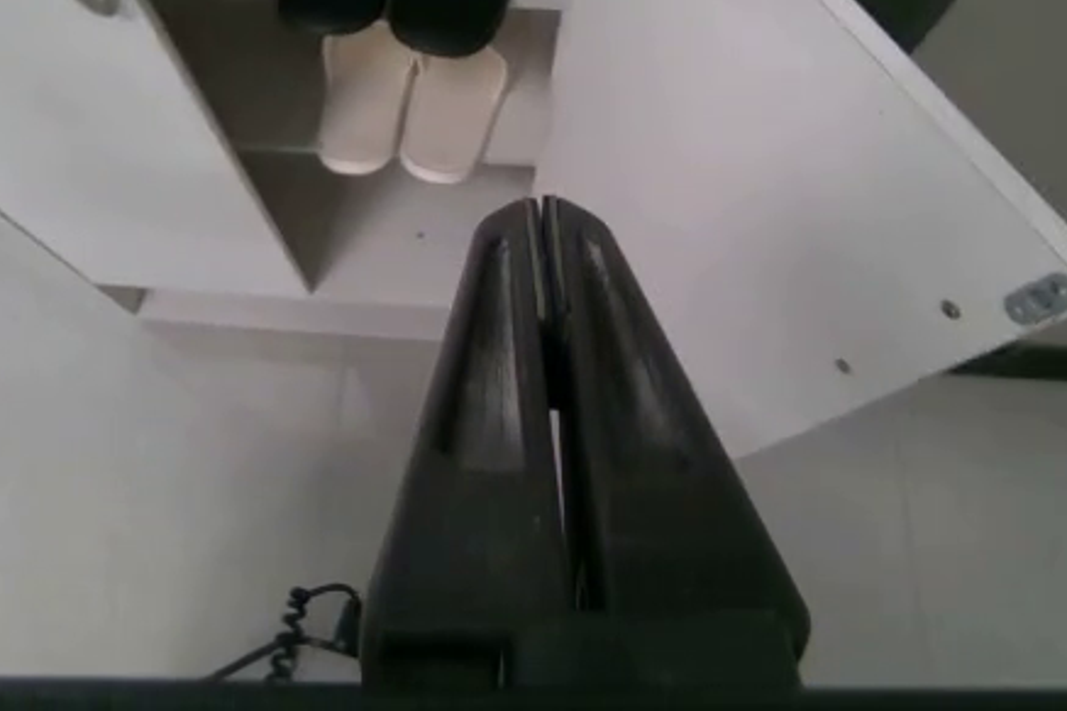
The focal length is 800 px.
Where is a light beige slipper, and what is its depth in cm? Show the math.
Location: (457, 86)
Edge pixels: (411, 98), (492, 125)
Size in pixels = √((492 − 411)² + (125 − 98)²) = 85 px
Physical size ≈ 8.6 cm
Depth = focal length × physical size / size in pixels = 800 × 8.6 / 85 = 80.9 cm
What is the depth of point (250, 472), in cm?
106.8
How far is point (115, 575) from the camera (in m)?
1.041
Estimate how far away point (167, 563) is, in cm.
104.2
